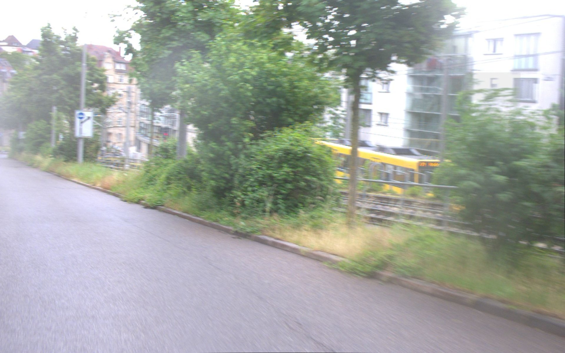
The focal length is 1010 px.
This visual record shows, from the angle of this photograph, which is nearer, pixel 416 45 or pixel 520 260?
pixel 520 260

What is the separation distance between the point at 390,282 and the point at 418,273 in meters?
0.40

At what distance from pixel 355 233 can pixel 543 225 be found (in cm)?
368

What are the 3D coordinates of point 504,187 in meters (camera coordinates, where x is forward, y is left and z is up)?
(10.25, -2.28, -0.15)

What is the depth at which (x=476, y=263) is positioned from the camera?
35.3ft

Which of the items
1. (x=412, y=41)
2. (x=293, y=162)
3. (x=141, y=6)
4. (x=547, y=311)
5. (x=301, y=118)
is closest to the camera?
(x=547, y=311)

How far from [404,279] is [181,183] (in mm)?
17231

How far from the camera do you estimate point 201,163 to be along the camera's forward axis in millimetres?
25757

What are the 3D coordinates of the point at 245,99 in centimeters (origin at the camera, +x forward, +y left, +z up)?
(2091, 73, 151)

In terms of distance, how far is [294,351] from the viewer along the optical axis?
791 cm

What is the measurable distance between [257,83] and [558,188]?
10.6 meters

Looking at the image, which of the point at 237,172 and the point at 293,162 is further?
the point at 237,172

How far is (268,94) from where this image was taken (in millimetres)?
21016

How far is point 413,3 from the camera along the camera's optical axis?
14.8 meters

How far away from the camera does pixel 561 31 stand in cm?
5942

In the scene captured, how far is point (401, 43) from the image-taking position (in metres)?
15.5

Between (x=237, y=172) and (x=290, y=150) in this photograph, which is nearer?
(x=290, y=150)

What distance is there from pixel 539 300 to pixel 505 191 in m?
1.63

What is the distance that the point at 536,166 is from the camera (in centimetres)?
1012

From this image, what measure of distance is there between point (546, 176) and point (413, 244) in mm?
2358

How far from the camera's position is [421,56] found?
15.7 meters

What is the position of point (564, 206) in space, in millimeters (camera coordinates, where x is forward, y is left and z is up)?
(9405, -2650, -308)

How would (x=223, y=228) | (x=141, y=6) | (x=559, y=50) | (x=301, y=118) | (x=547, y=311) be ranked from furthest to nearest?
1. (x=559, y=50)
2. (x=141, y=6)
3. (x=301, y=118)
4. (x=223, y=228)
5. (x=547, y=311)
